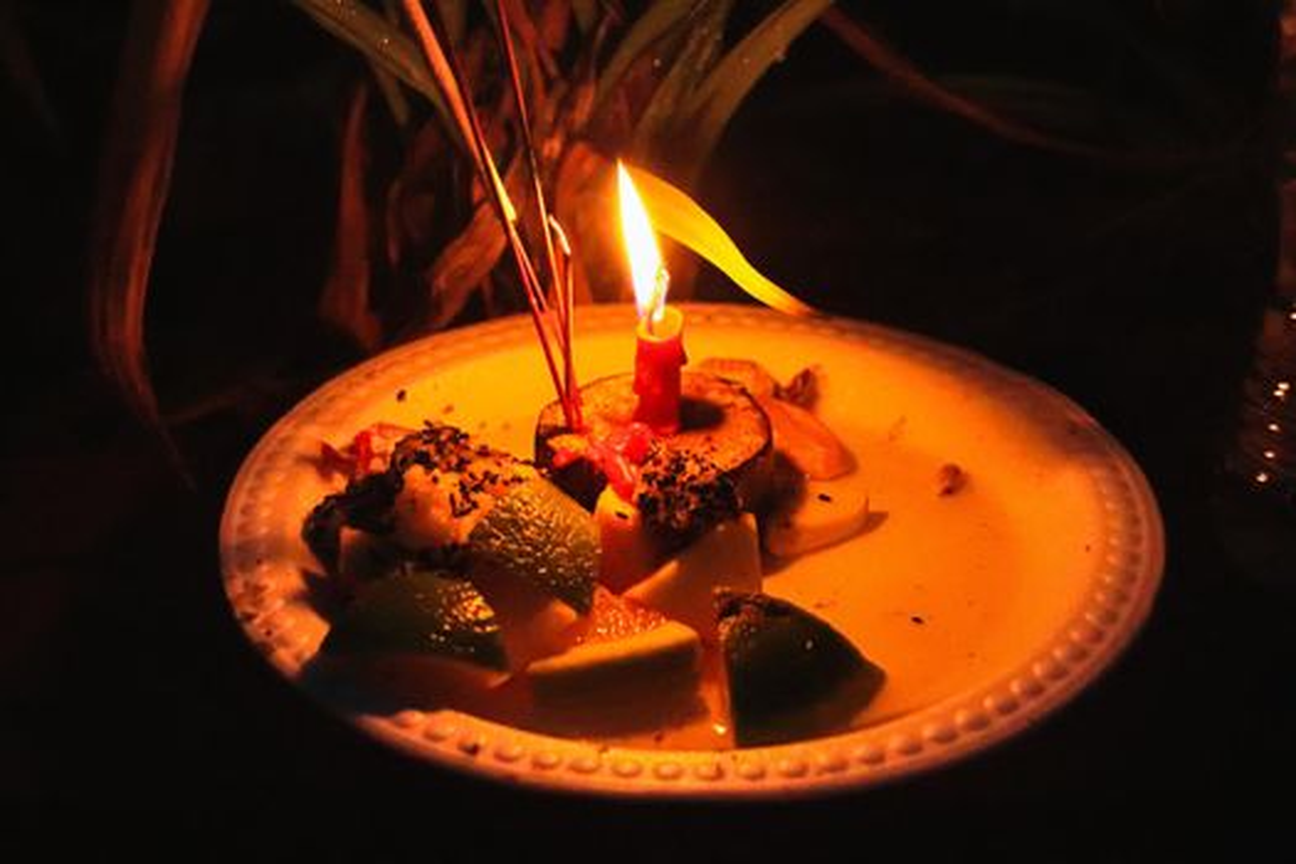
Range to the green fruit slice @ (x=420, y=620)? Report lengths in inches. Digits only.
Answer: 19.1
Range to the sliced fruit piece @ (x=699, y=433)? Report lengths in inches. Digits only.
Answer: 22.8
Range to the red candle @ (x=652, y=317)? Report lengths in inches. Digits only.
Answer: 22.1
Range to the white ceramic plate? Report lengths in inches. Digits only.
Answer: 21.7
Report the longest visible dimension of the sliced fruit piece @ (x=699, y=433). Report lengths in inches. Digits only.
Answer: 2.5
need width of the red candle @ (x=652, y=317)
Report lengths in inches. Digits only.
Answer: 0.4
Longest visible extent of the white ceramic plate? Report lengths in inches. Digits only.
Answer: 9.7
